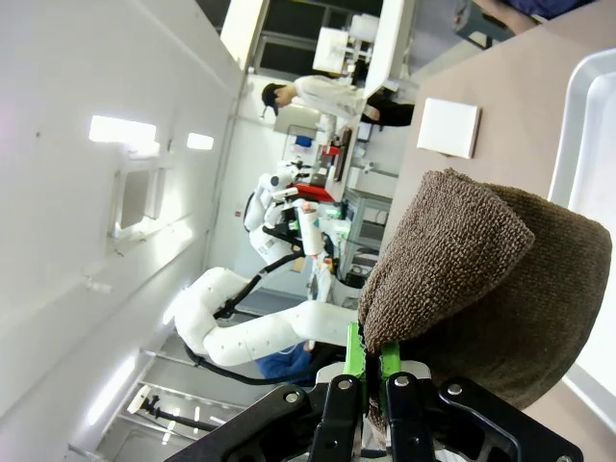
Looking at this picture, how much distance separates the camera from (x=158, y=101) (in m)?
2.87

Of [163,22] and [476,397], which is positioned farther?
[163,22]

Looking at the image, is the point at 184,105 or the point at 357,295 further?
the point at 184,105

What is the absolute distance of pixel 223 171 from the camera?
5.39m

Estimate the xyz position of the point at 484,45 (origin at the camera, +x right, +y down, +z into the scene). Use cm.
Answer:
(126.6, -136.0, 195.0)

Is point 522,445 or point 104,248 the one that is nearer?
point 522,445

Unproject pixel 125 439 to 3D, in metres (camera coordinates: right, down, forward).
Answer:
(-1.567, 1.754, 2.491)

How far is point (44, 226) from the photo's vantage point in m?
1.70

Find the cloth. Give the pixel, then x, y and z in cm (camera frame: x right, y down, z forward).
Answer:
(481, 290), at (5.8, 1.6, 10.4)

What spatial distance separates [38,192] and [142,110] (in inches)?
53.11

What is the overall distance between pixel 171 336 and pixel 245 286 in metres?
3.69

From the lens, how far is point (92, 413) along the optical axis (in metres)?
2.40

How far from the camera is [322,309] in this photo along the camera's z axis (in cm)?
91.2

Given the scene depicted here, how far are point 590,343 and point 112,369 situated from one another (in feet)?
11.26

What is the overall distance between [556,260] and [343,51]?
15.703 feet

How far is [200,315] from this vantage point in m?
0.94

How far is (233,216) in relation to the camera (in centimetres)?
541.7

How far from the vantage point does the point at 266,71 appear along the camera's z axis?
17.670 ft
